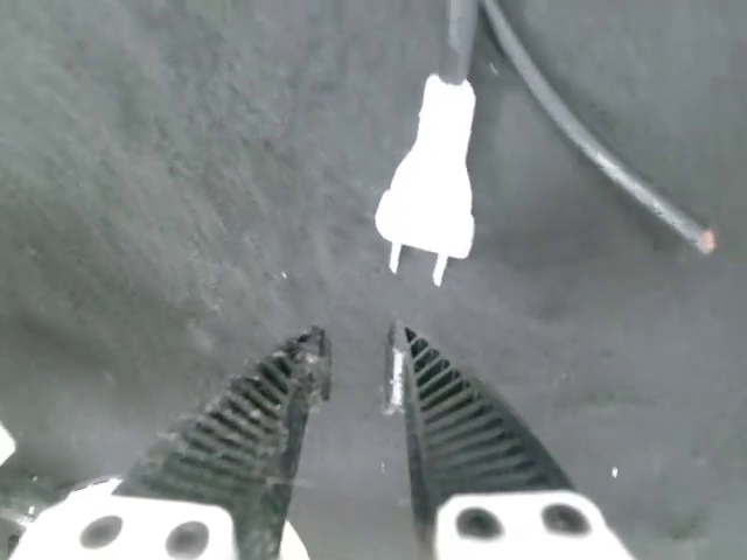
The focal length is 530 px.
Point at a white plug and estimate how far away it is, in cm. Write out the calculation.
Location: (424, 212)
Edge pixels: (418, 248), (467, 82)
Size in pixels = sqrt((467 - 418)^2 + (248 - 82)^2) = 173 px
True size: about 4.4 cm
Depth = focal length * true size / size in pixels = 530 * 4.4 / 173 = 13.5 cm
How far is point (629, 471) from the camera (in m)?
0.198
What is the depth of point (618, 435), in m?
0.188
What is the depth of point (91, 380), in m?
0.201
